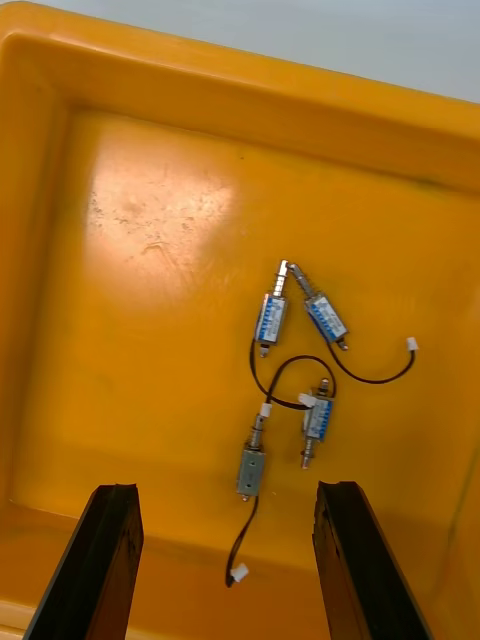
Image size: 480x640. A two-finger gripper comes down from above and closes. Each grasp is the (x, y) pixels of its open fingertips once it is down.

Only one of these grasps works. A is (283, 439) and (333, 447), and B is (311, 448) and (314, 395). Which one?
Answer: A

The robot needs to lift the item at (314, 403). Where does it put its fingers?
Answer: [[285, 419], [340, 425]]

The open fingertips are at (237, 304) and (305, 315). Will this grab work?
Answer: No

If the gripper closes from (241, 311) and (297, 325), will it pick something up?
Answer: Yes

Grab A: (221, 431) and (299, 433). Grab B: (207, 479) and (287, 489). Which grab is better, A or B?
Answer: B

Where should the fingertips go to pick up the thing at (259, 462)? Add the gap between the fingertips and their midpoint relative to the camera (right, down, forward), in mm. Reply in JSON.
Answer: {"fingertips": [[220, 445], [286, 455]], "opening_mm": 44, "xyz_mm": [15, 92, 257]}

